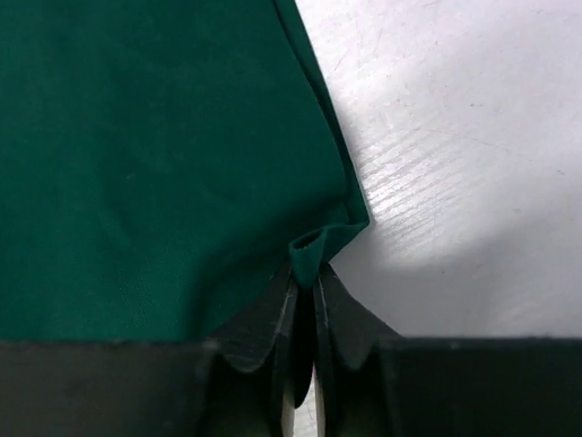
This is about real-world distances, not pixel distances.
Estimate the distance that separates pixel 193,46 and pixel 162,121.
approx. 33 millimetres
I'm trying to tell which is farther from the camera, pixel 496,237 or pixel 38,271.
pixel 38,271
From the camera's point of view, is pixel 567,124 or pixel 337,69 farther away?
pixel 337,69
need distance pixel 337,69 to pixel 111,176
approx. 109 millimetres
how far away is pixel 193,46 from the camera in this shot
approx. 182 millimetres
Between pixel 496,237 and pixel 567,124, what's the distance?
approx. 43 millimetres
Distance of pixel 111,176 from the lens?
approx. 199 millimetres
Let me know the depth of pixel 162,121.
approx. 188 millimetres
